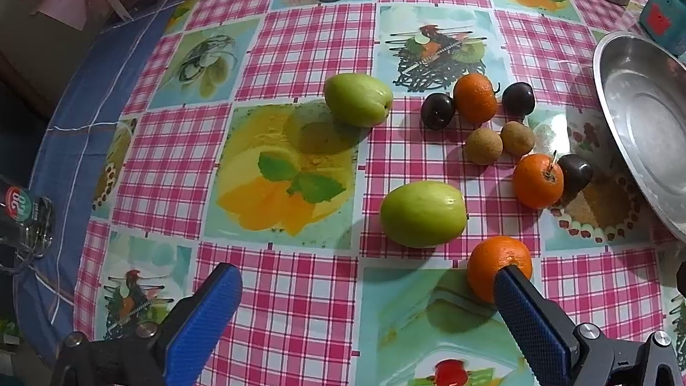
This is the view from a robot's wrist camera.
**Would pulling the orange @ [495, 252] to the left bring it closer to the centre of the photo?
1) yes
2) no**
1)

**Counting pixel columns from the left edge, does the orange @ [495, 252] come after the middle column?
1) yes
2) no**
1)

